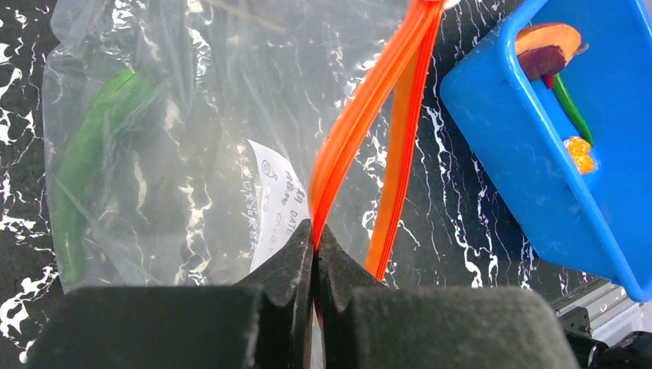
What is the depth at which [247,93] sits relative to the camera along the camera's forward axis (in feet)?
1.08

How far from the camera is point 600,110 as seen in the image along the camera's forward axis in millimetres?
545

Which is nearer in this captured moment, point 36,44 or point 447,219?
point 36,44

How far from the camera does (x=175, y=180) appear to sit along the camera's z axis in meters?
0.29

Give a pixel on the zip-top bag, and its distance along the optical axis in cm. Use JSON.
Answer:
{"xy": [207, 92], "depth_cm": 31.2}

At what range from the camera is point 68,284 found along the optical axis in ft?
0.84

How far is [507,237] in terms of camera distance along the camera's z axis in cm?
48.6

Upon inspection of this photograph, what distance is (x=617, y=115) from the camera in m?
0.54

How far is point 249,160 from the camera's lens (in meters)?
0.33

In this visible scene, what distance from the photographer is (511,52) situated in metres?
0.31

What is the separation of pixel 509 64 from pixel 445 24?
179 millimetres

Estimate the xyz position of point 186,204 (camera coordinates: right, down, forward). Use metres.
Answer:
(-0.120, 0.015, 0.298)

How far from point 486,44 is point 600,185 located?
1.266 feet

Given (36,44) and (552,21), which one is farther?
(552,21)

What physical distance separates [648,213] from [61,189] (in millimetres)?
723

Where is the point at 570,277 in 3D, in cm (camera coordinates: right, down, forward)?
(42.1, 15.0, 55.1)

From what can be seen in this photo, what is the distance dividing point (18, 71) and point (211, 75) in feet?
0.47

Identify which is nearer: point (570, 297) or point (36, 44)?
point (36, 44)
